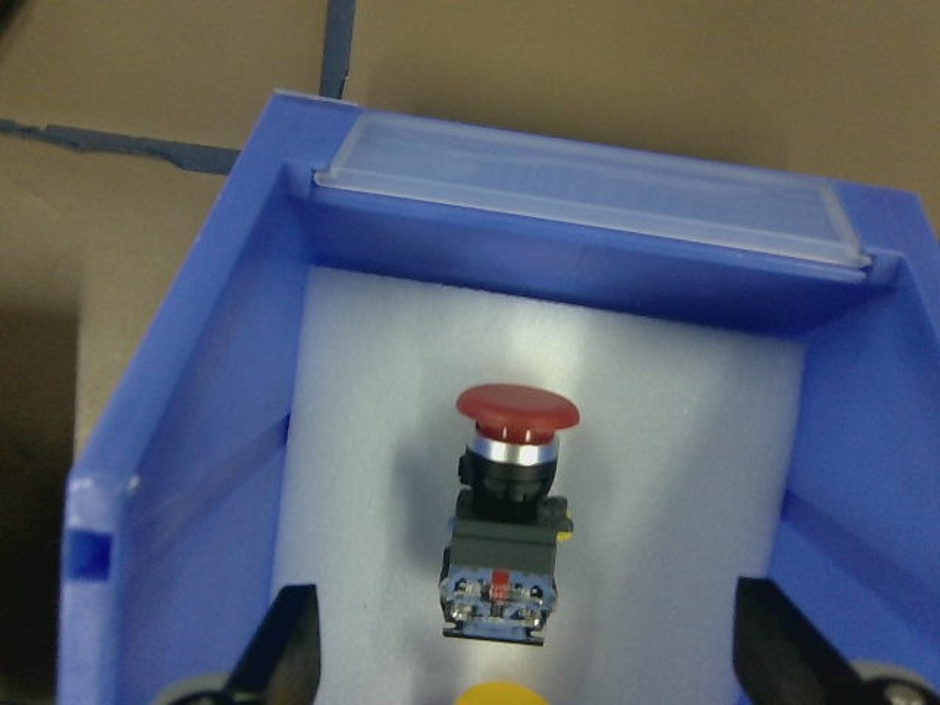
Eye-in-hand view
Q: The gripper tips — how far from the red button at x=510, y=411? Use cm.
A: 5.7 centimeters
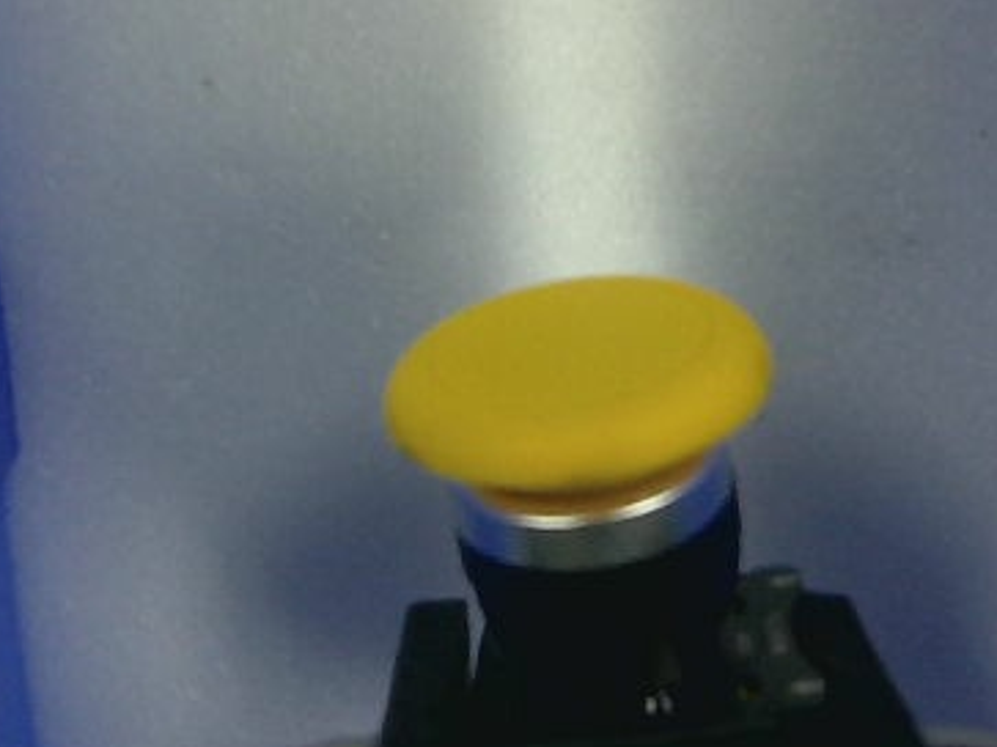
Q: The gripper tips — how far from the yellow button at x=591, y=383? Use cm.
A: 4.8 centimeters
